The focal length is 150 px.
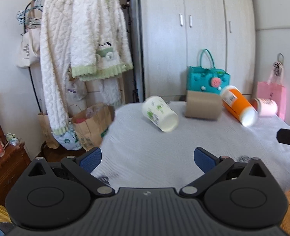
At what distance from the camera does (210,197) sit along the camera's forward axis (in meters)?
0.05

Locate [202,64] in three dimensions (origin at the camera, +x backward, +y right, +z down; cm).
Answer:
(-98.1, 43.5, -40.5)

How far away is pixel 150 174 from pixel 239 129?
272mm

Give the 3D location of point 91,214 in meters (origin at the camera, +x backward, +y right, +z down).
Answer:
(-0.044, -0.021, 0.037)

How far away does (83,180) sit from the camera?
0.07 meters

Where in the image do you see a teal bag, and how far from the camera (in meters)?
(207, 80), 0.847 meters

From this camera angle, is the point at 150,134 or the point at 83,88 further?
the point at 83,88

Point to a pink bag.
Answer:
(271,95)

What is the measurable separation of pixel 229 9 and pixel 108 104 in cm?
127.4

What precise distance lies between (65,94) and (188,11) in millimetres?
1027

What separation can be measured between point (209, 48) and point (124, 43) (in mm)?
639

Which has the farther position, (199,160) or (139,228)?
(199,160)

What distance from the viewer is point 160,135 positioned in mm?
336

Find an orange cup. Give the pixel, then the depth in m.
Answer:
(238,105), 0.351 m

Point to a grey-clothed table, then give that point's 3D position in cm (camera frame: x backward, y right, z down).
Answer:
[163,150], at (-28.8, 3.9, 6.5)

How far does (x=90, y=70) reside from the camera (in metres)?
0.58

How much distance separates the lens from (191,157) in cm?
26.2

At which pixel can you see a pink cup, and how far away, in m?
[267, 107], 0.354 m

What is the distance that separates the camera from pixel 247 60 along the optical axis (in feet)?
3.15

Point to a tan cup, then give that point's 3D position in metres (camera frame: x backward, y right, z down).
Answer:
(202, 105), at (-0.362, 0.153, -0.033)

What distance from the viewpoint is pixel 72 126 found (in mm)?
1031

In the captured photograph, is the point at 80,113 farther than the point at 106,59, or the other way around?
the point at 80,113

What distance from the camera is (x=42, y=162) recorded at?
7.5 centimetres
